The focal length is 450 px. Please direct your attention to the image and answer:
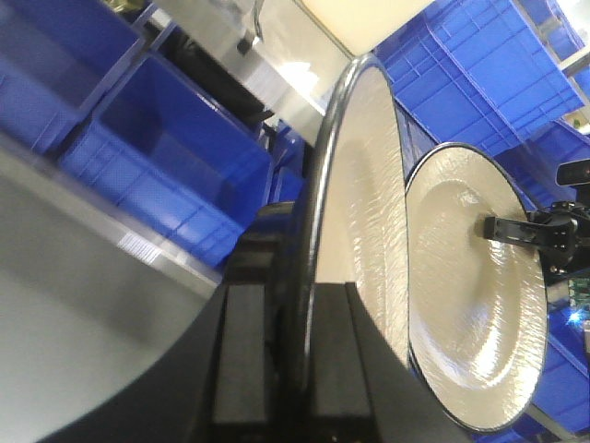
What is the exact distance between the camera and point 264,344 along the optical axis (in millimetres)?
90

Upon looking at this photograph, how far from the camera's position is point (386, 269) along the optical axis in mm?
260

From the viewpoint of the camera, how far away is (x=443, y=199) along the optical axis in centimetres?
38.2

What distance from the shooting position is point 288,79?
0.788 meters

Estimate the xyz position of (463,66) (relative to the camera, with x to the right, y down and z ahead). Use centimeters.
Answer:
(43.8, -32.9, 110.7)

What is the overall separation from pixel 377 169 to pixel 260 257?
0.126 meters

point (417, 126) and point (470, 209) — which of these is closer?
point (470, 209)

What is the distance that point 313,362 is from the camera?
86 millimetres

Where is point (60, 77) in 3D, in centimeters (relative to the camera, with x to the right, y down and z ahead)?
(-48.1, -27.1, 99.0)

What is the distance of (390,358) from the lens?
87 mm

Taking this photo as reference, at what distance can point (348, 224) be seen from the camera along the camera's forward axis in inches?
8.76

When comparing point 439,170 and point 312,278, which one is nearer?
point 312,278

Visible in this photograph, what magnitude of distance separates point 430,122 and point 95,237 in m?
0.992

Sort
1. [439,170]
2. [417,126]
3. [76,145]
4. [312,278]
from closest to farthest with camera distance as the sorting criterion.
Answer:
[312,278], [439,170], [76,145], [417,126]

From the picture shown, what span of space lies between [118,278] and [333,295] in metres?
1.315

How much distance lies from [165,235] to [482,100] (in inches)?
33.42

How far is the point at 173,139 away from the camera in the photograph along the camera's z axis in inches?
47.33

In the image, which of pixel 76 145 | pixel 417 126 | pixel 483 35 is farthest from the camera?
pixel 417 126

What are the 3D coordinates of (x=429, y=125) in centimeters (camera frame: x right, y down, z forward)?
(39.1, -20.7, 121.5)

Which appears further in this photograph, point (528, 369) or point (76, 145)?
point (76, 145)

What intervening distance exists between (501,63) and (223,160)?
73.4 centimetres

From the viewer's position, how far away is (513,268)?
1.405 ft

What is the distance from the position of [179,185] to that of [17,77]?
33.1cm
